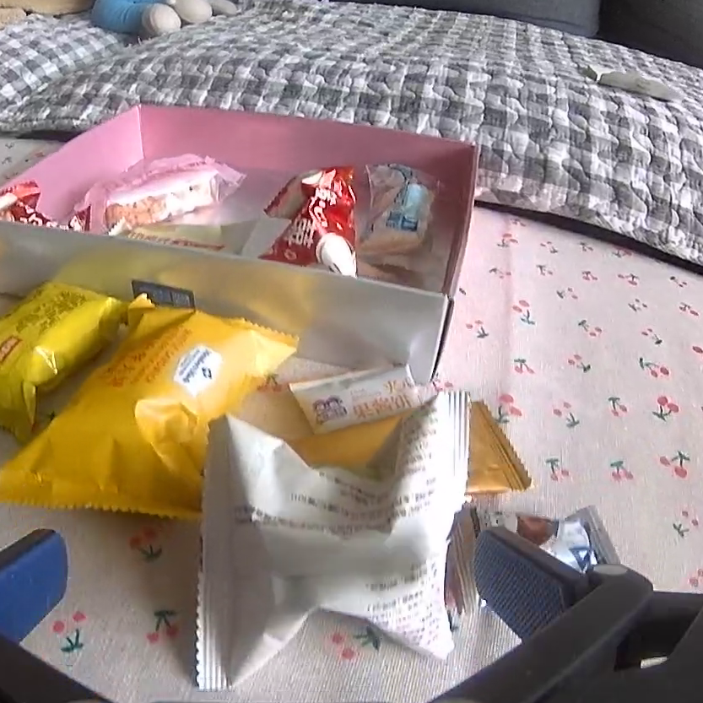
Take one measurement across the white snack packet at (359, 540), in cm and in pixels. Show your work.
True size ≈ 7.0 cm
Endpoints: (202, 540), (449, 540)
Size in the image = 449 - 202 = 247 px
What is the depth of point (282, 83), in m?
0.455
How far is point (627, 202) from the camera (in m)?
0.358
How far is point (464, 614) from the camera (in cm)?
18.7
